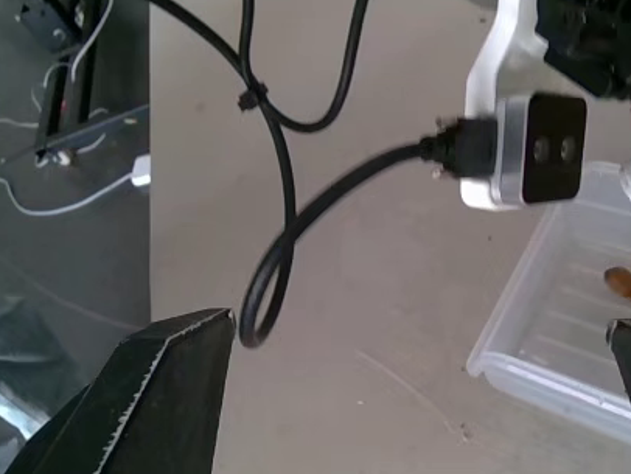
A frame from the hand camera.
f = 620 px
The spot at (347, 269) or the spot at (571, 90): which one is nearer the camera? The spot at (571, 90)
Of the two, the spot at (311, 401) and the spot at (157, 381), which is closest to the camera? The spot at (157, 381)
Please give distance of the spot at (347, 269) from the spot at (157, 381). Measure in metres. 0.241 m
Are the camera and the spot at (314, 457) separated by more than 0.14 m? Yep
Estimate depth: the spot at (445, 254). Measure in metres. 0.296 m
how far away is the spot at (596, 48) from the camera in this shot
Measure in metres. 0.160 m
